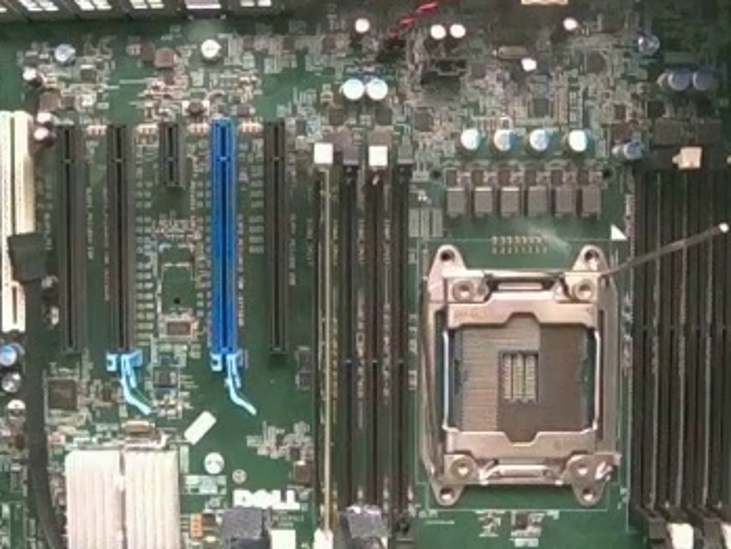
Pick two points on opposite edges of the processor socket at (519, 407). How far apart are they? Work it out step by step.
True span ~ 8.5 cm
Opposite edges: (519, 271), (519, 485)
Span in the image = 485 - 271 = 214 px
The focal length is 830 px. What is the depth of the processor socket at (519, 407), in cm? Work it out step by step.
Depth = focal length * true span / span in the image = 830 * 8.5 / 214 = 33.0 cm
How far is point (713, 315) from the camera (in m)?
0.32
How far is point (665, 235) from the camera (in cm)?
32.1
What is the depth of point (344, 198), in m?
0.33
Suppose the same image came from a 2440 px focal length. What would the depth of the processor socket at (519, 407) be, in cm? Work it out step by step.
Depth = focal length * true span / span in the image = 2440 * 8.5 / 214 = 96.9 cm
